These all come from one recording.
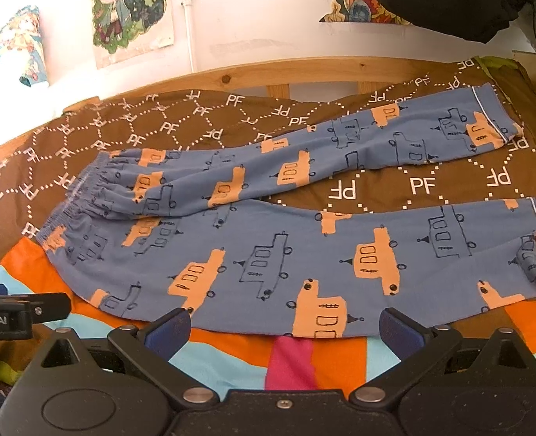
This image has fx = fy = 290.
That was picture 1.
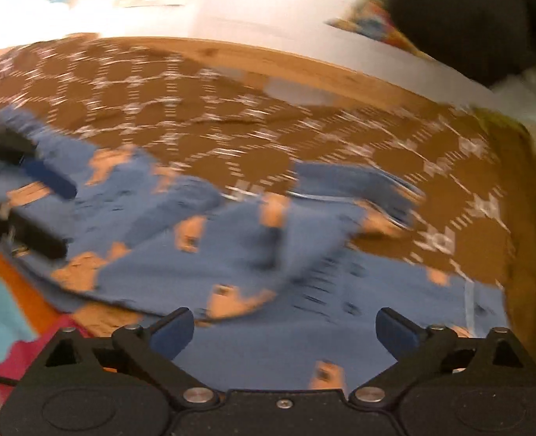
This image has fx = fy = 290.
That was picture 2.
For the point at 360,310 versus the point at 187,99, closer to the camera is the point at 360,310.
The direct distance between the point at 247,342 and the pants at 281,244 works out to 0.080 metres.
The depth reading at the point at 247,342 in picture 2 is 0.168 metres.
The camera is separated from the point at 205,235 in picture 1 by 0.343 metres.
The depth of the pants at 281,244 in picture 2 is 0.219 metres.
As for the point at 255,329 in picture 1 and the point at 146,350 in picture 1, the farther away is the point at 255,329 in picture 1.
